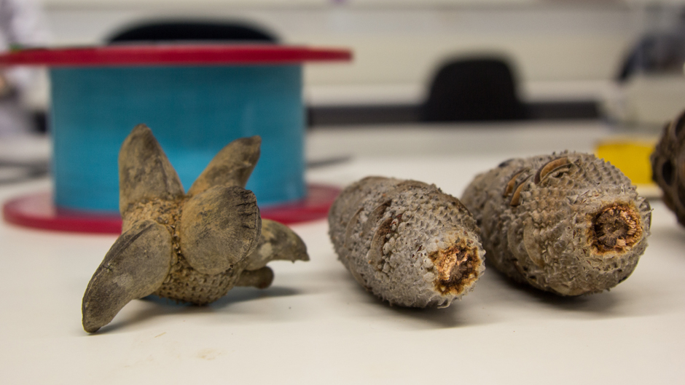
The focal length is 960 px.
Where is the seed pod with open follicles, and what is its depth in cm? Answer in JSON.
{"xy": [184, 231], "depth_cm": 51.2}
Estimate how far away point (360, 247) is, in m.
0.520
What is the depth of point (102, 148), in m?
0.738
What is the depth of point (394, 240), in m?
0.502
